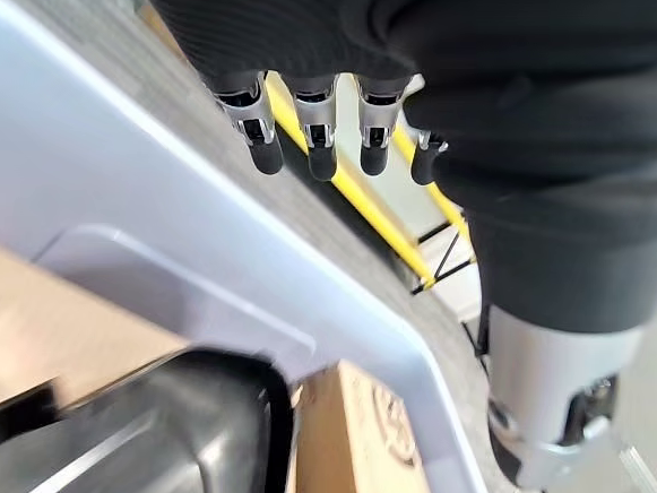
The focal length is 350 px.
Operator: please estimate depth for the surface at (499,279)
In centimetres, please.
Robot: 6.3
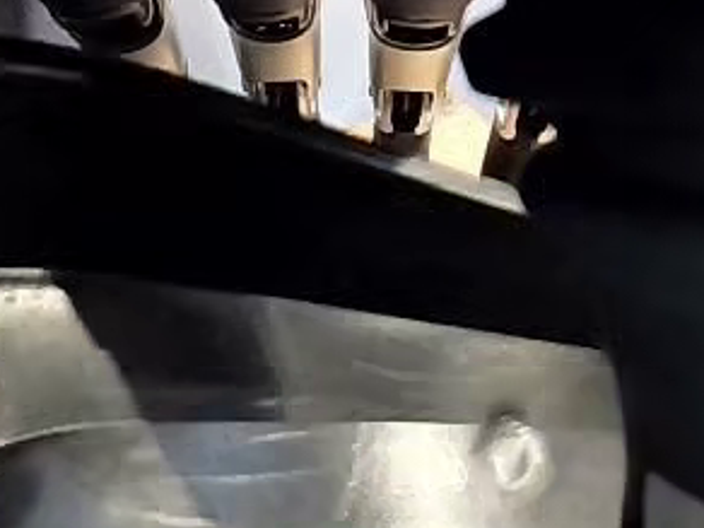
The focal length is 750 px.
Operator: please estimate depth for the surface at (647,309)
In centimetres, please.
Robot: 6.2
